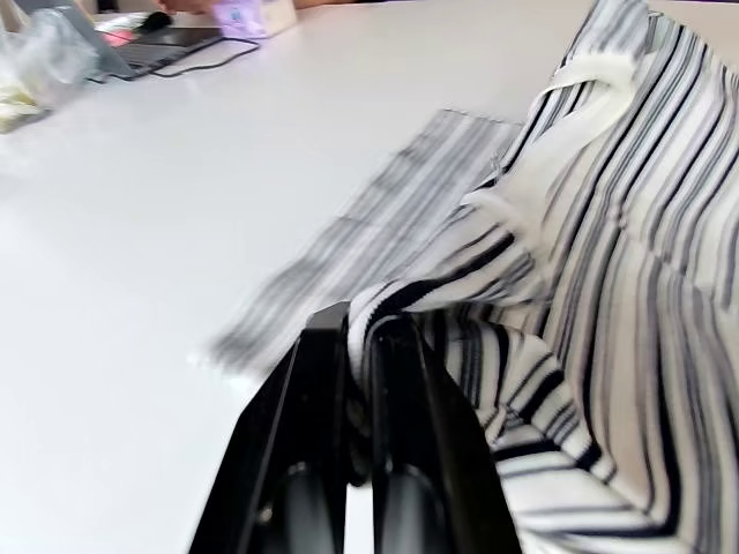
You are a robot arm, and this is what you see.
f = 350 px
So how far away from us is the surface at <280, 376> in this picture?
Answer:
2.7 in.
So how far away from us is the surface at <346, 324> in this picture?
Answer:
3.1 in.
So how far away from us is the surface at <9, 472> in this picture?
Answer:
7.5 in.
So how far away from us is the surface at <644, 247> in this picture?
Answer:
7.5 in.
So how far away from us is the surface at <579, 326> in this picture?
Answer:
6.5 in.
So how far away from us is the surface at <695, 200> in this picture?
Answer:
8.0 in.
